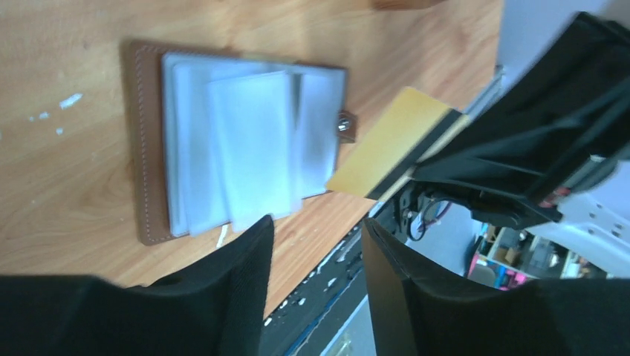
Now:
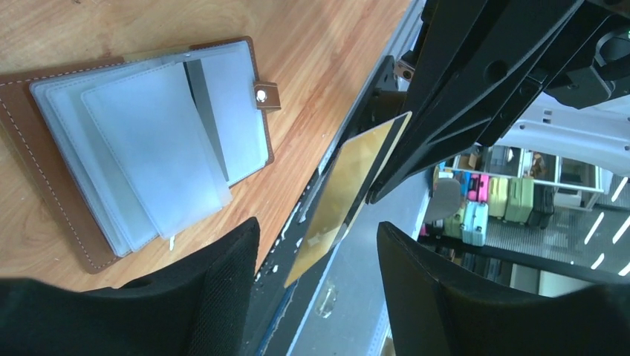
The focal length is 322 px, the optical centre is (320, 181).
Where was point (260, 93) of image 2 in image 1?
[344, 122]
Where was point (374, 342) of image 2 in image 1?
out of view
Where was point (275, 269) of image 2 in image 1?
[301, 302]
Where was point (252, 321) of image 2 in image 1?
[264, 350]
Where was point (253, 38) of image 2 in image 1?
[351, 71]
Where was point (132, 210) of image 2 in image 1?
[202, 194]
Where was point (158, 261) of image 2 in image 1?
[200, 254]
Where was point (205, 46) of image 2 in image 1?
[310, 65]
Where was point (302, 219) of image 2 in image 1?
[341, 259]
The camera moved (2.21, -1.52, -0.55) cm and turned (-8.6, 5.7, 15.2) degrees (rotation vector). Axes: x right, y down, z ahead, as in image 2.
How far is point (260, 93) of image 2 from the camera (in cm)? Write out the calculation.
Same point in image 1: (344, 122)
Lens distortion: small
With the camera's turn undone = (344, 122) rotated by (8.6, -5.7, -15.2) degrees = (289, 71)
Parallax in x = 289 - 260 = 29 px
Pixels from centre = 289 - 320 = -31 px
Depth = (focal length * move right - pixels from centre * move ahead) / parallax = (322 * 2.21 - (-31) * (-0.55)) / 29 = (711.62 - 17.05) / 29 = 694.57 / 29 = 24.0 cm
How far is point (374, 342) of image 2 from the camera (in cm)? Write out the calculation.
Same point in image 1: out of view, so can't triangulate
Depth: about 67.7 cm
